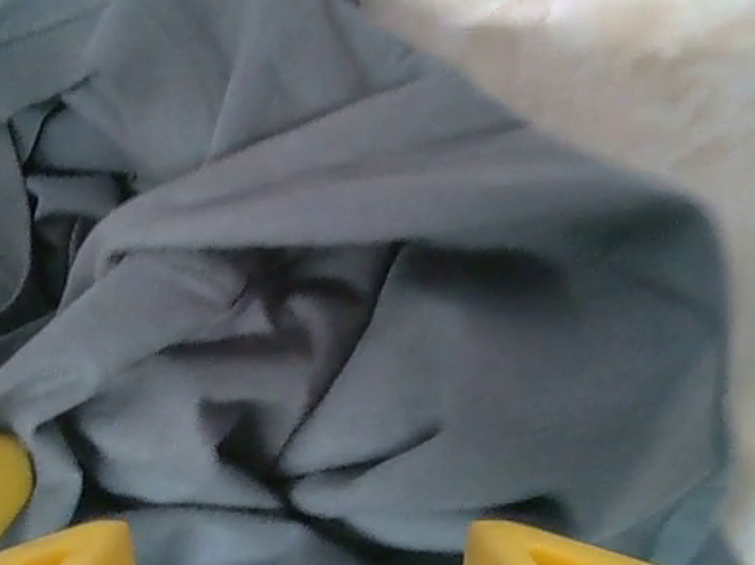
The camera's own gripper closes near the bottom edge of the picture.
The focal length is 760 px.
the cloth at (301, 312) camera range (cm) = 18.0
